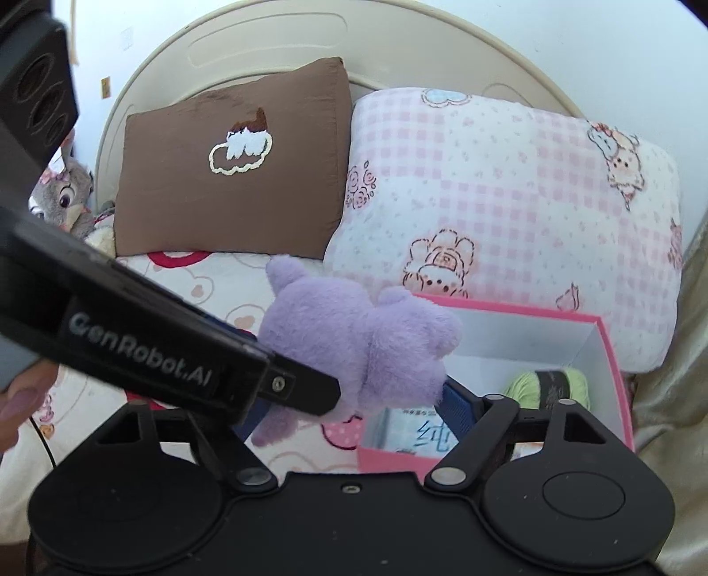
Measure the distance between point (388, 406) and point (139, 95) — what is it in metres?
1.029

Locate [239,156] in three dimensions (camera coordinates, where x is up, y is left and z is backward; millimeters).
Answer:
(271, 200, -530)

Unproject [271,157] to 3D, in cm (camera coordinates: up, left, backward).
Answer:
(25.3, 13.4, -51.2)

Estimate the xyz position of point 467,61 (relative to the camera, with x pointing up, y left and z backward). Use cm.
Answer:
(40.7, -19.6, -41.1)

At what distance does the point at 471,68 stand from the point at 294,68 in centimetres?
32.9

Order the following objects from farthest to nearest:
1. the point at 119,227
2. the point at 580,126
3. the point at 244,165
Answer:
the point at 119,227, the point at 244,165, the point at 580,126

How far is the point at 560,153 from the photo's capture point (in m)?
0.368

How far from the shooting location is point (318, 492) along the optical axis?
0.053 m

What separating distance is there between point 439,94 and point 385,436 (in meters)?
0.494

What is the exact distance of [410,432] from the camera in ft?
1.175

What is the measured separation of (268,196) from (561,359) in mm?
548

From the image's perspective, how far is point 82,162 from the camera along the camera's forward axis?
3.018ft

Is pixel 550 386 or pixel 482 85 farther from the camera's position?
pixel 482 85

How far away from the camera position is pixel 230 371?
0.234 feet

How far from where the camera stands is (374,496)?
0.051m

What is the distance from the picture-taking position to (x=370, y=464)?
0.286 m

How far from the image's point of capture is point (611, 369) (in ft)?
0.961

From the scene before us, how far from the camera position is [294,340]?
140 mm

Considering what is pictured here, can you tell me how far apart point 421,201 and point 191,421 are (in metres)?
0.440

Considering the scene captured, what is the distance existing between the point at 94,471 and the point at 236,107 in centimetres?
65.3

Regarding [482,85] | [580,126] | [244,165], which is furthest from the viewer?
[244,165]

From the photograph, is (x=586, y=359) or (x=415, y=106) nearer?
(x=586, y=359)
